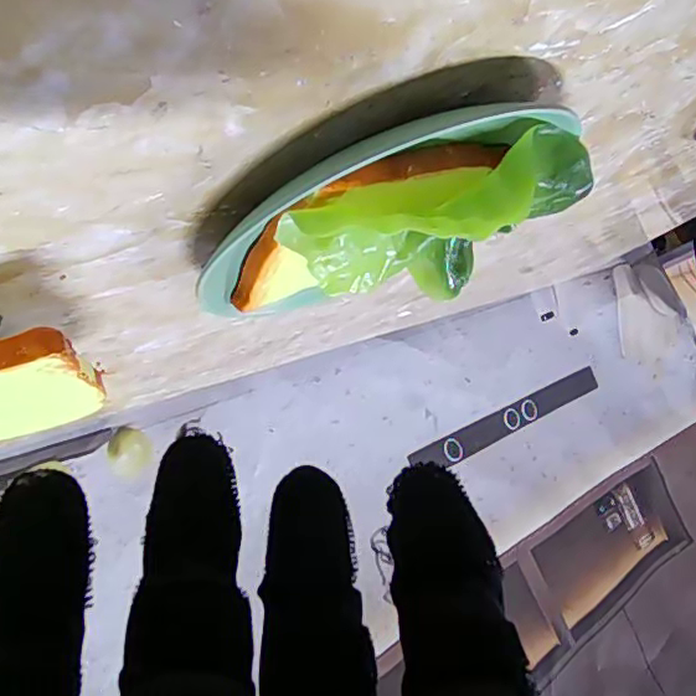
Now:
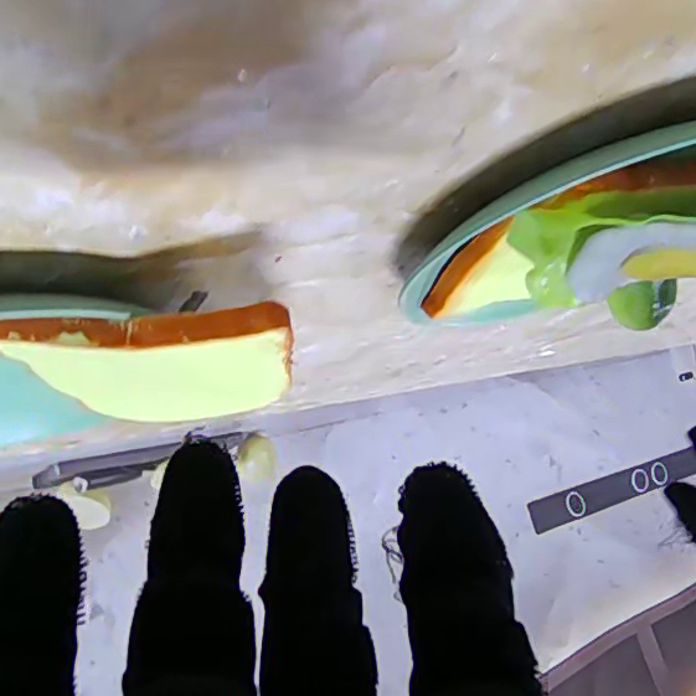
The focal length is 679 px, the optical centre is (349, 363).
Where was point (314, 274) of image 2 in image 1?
[111, 284]
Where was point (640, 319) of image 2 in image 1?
[443, 289]
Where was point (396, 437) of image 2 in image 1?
[273, 410]
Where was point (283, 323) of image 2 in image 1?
[56, 348]
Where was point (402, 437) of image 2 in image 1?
[279, 409]
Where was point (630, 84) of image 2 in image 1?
[355, 90]
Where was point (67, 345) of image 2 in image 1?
out of view
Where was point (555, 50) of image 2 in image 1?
[258, 72]
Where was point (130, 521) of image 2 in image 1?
hidden
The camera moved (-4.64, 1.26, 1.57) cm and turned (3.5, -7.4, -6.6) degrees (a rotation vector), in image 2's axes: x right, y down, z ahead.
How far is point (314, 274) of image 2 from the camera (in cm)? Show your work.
In image 1: (111, 284)
Lens distortion: small
Without the rotation = (111, 284) rotated by (-3.5, 7.4, 6.6) degrees = (214, 307)
Disparity in x = 214 − 314 = -100 px
Pixels from centre = 214 − 349 = -135 px
Depth = (focal length × move right − pixels from centre × move ahead) ÷ disparity = (679 × (-4.64) − (-135) × 1.57) ÷ (-100) = (-3150.56 − (-211.95)) ÷ (-100) = -2938.61 ÷ (-100) = 29.4 cm
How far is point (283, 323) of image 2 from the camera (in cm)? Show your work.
In image 1: (56, 348)
Lens distortion: small
Without the rotation = (56, 348) rotated by (-3.5, 7.4, 6.6) degrees = (156, 362)
Disparity in x = 156 − 283 = -127 px
Pixels from centre = 156 − 349 = -193 px
Depth = (focal length × move right − pixels from centre × move ahead) ÷ disparity = (679 × (-4.64) − (-193) × 1.57) ÷ (-127) = (-3150.56 − (-303.01)) ÷ (-127) = -2847.55 ÷ (-127) = 22.4 cm
